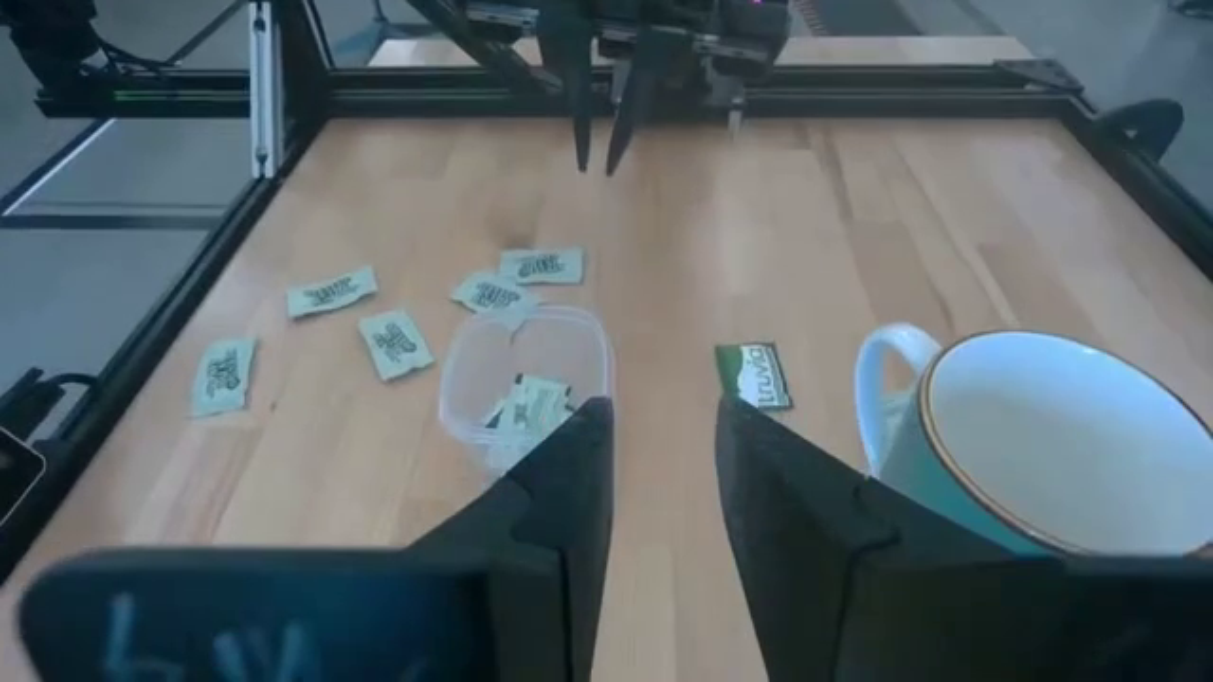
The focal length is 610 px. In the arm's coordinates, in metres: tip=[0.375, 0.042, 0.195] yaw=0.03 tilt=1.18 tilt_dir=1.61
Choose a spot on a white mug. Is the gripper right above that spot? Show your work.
White mug: at (1037, 444)
Spot straight below the gripper: below the picture
Error right in the picture ≈ 0.134 m
Error up in the picture ≈ 0.061 m
Picture right, in the arm's axes = (cos(yaw), sin(yaw)) = (cos(0.03), sin(0.03)) = (1.000, 0.030)
Picture up, in the arm's axes = (-sin(yaw), cos(yaw)) = (-0.030, 1.000)
Move = error right · picture right + error up · picture up = 0.134 · (1.000, 0.030) + 0.061 · (-0.030, 1.000) = (0.132, 0.065) m
New position = tip + move = (0.375, 0.042) + (0.132, 0.065) = (0.507, 0.107) m
Distance to move = √(0.132² + 0.065²) = 0.147 m
Lined up (within 0.02 m)? 0.147 ≥ 0.02, so no
